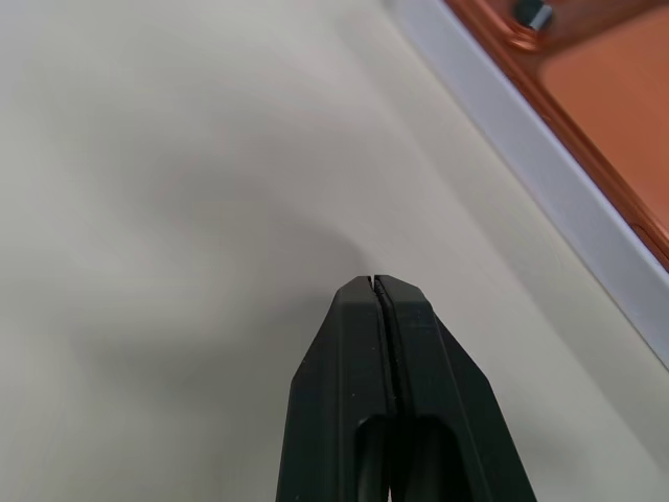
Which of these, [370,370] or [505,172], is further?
[505,172]

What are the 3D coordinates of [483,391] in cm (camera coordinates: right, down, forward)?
(2.2, 2.1, 6.2)

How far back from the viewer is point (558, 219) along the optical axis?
121 millimetres

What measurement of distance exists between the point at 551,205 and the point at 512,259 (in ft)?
0.067

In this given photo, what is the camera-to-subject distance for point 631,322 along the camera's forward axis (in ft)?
0.393

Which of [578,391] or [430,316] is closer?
[430,316]

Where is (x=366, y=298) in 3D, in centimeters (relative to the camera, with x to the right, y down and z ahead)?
(0.6, 0.9, 7.8)

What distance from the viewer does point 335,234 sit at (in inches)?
4.45

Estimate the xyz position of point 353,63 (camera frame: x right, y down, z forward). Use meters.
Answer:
(0.006, -0.060, 0.129)

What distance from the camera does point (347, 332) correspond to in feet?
0.227

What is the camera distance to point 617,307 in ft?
0.395

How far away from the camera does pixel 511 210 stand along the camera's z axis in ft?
0.402

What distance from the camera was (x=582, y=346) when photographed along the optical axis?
0.116 meters

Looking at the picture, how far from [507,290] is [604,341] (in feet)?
0.105

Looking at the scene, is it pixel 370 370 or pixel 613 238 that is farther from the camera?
pixel 613 238

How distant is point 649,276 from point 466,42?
0.083m

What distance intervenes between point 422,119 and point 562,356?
0.080 m

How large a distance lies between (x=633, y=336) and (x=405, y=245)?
0.240ft

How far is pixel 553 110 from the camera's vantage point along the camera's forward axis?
117 millimetres

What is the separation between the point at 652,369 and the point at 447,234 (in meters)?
0.071

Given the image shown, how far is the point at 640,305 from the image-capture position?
11.6cm
